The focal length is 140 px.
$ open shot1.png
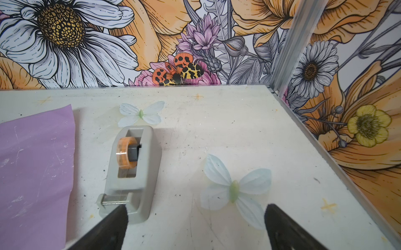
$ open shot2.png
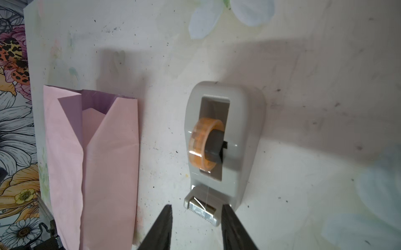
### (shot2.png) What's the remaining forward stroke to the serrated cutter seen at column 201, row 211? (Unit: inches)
0.8 inches.

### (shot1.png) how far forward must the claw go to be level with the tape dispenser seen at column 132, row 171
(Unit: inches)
3.0 inches.

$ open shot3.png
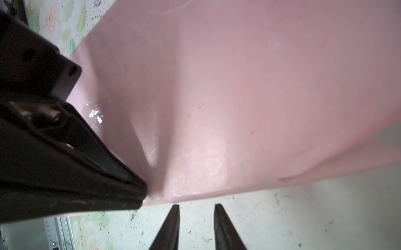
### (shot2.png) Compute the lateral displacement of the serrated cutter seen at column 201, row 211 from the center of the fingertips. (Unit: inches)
Right by 0.2 inches.

